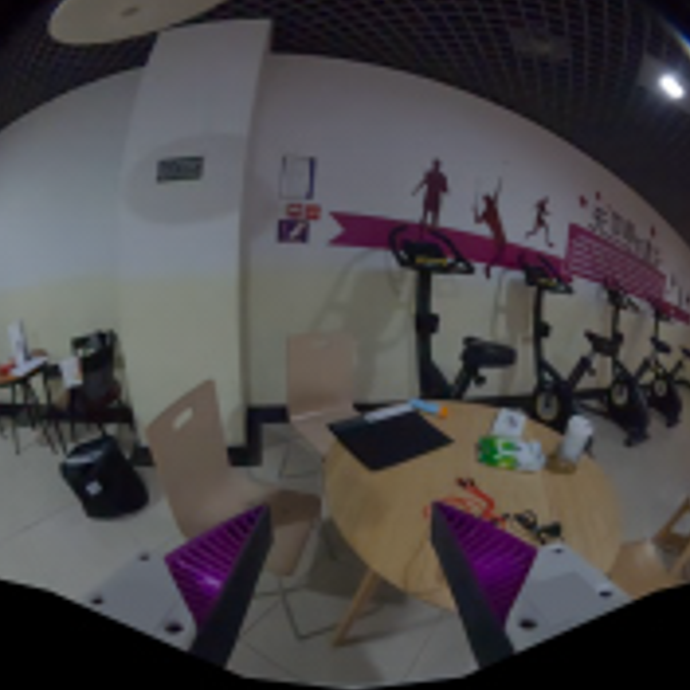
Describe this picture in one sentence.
A gripper with purple ribbed fingers faces a round wooden table holding a black mat and small items, with chairs nearby and a row of exercise bikes along a wall decorated with sports silhouettes.
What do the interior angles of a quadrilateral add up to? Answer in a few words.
360 degrees
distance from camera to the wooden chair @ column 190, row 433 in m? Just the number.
0.99
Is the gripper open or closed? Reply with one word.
Open
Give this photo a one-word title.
Gym
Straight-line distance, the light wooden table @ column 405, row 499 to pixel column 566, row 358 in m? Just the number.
3.08
